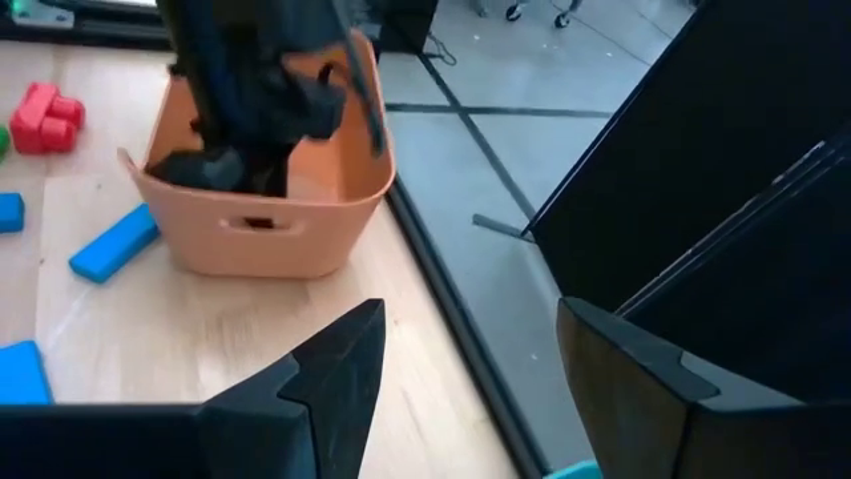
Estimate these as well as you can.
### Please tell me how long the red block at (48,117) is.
0.063 m, roughly.

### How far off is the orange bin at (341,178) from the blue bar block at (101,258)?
They're about 0.216 m apart.

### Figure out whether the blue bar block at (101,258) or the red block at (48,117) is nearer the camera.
The closer one is the blue bar block.

